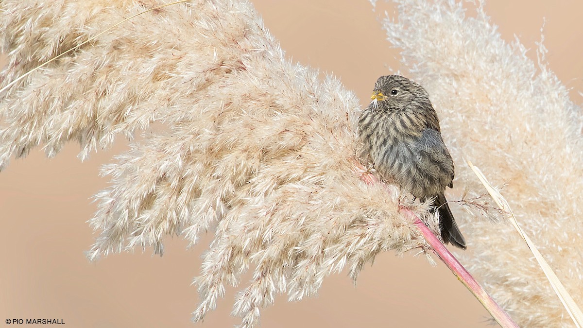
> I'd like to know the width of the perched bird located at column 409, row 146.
I'd estimate 44 mm.
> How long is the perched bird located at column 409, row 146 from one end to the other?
I'd guess 112 mm.
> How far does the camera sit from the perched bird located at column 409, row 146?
Somewhere near 445 mm.
